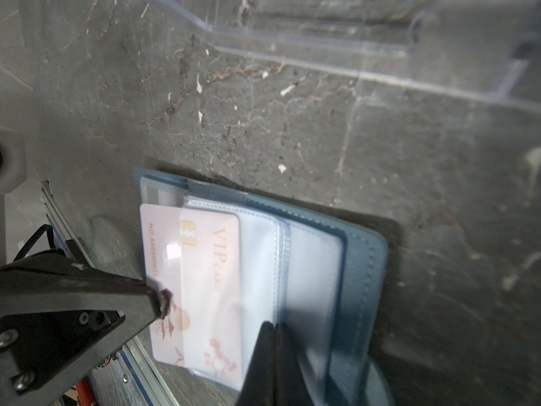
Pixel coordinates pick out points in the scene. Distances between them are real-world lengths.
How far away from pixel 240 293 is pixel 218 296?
0.015 metres

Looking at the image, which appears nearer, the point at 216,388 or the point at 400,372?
the point at 400,372

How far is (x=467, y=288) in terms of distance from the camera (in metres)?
0.057

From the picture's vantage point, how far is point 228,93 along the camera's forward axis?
10.0 cm

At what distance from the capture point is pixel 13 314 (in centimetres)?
10.9

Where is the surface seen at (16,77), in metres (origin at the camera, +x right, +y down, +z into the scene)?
(-0.463, -0.215, 0.425)

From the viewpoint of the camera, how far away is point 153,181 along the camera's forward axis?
0.136 meters

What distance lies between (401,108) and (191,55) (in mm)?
99

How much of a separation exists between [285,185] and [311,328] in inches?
1.96

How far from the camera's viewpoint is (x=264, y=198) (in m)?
0.094

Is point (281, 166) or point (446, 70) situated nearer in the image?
point (446, 70)

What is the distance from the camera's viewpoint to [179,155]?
0.133m

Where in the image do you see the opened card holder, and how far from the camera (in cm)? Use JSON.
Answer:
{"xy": [361, 268], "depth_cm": 7.0}

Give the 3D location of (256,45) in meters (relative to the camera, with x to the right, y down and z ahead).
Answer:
(-0.005, -0.055, 0.086)

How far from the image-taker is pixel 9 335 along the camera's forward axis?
0.350ft

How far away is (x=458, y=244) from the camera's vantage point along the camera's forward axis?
5.7 centimetres

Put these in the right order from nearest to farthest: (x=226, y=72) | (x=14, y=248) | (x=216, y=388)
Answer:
(x=226, y=72), (x=216, y=388), (x=14, y=248)

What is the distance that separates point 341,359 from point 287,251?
39mm

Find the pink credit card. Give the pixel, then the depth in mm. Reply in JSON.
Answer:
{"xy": [192, 268], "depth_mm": 114}
